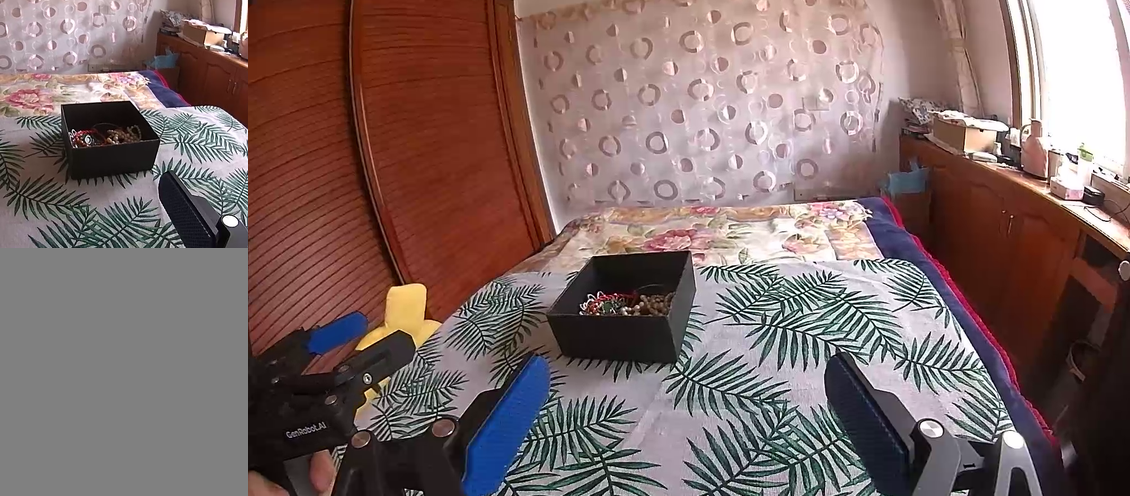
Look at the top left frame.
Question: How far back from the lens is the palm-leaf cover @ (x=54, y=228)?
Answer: About 23.3 cm.

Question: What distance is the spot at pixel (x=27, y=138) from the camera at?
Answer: 37.4 cm, roughly.

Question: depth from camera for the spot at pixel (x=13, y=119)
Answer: Estimated at 41.7 cm.

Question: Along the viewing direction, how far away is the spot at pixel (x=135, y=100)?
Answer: 126.9 cm or so.

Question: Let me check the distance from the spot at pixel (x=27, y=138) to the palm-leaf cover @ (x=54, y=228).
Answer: 19.5 cm or so.

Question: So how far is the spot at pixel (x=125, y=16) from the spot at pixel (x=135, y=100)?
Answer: Estimated: 121.6 cm.

